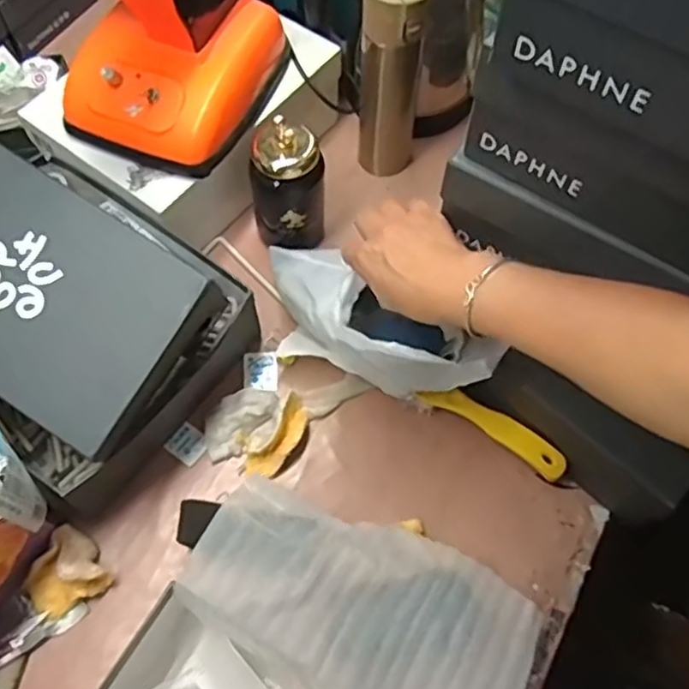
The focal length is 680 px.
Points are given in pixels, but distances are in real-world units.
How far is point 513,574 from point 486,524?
4.9 centimetres

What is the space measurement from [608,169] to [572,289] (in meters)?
0.073

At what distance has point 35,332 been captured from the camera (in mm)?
560

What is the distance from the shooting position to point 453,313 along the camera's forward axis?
0.484m

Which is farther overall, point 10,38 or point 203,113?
point 10,38

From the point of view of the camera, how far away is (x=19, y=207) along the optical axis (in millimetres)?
572

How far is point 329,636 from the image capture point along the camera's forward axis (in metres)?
0.521

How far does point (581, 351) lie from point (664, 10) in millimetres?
181

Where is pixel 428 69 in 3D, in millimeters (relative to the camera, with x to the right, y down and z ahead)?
(100, -332, 829)

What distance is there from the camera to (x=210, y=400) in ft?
2.296

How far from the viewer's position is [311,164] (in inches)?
26.82

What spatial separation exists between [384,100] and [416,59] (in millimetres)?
56

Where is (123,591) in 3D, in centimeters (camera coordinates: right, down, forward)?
(-20.7, 23.1, 62.1)

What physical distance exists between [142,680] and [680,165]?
0.551 m

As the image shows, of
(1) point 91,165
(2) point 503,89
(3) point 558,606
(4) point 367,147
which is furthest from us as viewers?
(4) point 367,147

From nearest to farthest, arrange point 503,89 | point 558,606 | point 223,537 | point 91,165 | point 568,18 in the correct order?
point 568,18 → point 503,89 → point 223,537 → point 558,606 → point 91,165

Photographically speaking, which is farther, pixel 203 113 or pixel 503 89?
pixel 203 113

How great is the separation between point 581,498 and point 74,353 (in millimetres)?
484

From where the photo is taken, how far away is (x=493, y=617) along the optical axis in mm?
561

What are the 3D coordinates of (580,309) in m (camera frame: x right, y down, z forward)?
(0.139, -0.020, 0.410)

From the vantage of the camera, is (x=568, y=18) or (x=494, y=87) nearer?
(x=568, y=18)

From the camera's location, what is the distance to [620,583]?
2.899 ft

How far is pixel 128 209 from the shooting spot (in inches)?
27.87
